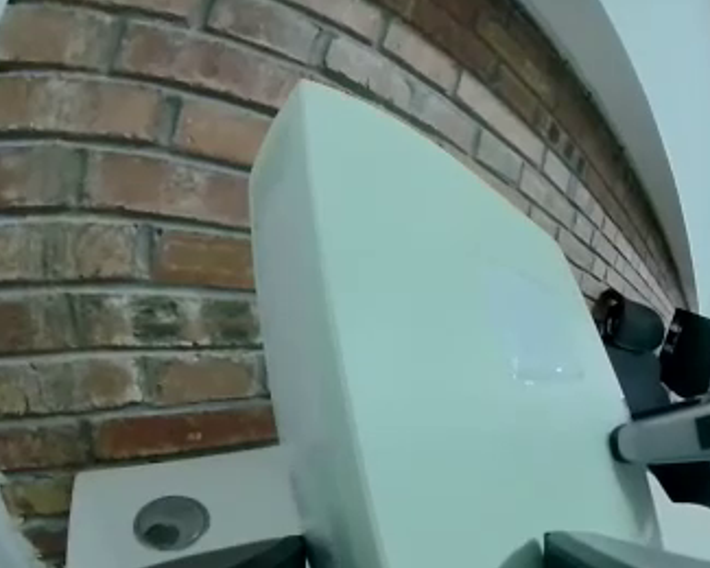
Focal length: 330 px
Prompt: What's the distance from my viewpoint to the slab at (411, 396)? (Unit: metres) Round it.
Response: About 0.07 metres from the camera.

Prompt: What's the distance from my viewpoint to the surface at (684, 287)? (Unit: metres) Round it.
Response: About 1.54 metres from the camera.

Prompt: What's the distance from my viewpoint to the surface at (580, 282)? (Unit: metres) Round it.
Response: About 0.72 metres from the camera.

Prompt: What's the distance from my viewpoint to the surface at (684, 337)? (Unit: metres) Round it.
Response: About 1.27 metres from the camera.

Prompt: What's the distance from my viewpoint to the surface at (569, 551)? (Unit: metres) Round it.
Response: About 0.05 metres from the camera.

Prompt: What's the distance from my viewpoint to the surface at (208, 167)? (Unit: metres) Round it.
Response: About 0.30 metres from the camera.

